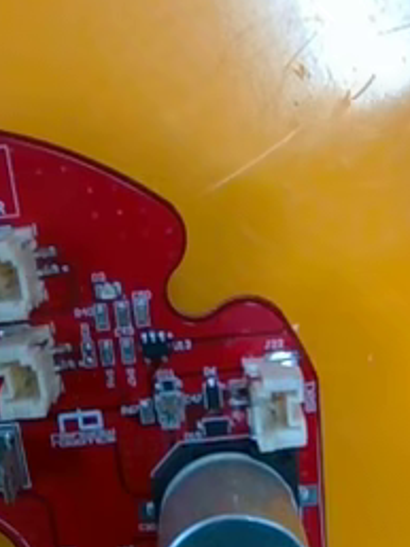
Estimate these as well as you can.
Judging by eye, the spot at (360, 446) is 10.5cm from the camera.
The spot at (400, 234) has a depth from the camera of 10.4cm.
The spot at (111, 482) lies at roughly 9.5cm from the camera.
Seen from the camera, the spot at (130, 397) lies at a depth of 9.3cm.
